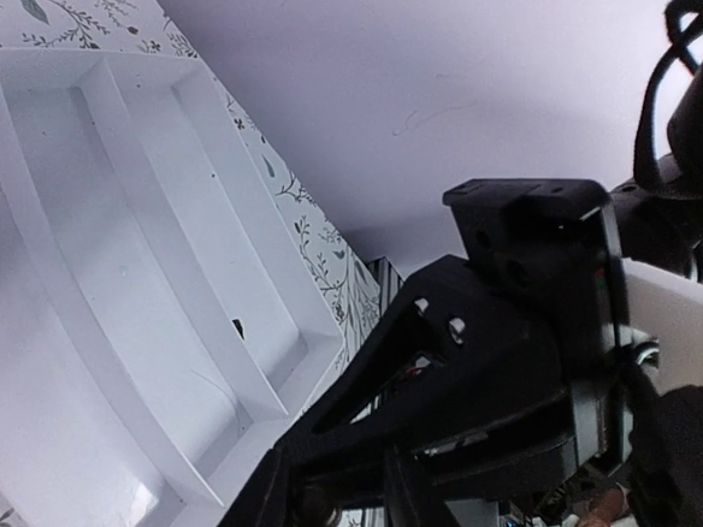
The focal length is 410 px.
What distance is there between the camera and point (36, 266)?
0.16m

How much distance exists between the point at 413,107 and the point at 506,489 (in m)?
0.41

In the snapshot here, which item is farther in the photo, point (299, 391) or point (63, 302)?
point (299, 391)

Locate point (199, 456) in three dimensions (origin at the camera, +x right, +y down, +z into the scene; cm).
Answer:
(-8.8, 11.3, 21.0)

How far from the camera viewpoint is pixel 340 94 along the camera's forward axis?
1.397 feet

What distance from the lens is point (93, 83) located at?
20.9cm

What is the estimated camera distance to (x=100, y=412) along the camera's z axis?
168 millimetres

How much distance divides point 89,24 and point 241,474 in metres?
0.33

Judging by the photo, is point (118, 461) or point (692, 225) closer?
point (692, 225)

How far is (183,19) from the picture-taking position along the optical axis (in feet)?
1.23

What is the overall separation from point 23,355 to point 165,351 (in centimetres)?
8.7

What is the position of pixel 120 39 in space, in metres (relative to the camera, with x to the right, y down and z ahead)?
(-0.185, -0.181, 0.261)

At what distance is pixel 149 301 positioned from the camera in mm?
221

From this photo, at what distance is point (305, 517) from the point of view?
0.09m

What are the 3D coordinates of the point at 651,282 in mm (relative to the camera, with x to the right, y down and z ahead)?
(73, 5, 81)

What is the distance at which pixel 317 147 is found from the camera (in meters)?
0.47

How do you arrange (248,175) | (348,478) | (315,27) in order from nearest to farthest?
(348,478), (248,175), (315,27)

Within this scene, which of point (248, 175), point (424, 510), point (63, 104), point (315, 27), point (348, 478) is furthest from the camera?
point (315, 27)

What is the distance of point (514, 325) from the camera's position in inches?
3.57

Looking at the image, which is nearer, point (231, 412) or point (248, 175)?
point (231, 412)

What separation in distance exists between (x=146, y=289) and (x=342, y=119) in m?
0.31

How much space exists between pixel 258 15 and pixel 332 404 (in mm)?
409

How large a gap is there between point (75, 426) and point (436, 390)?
16.8 cm
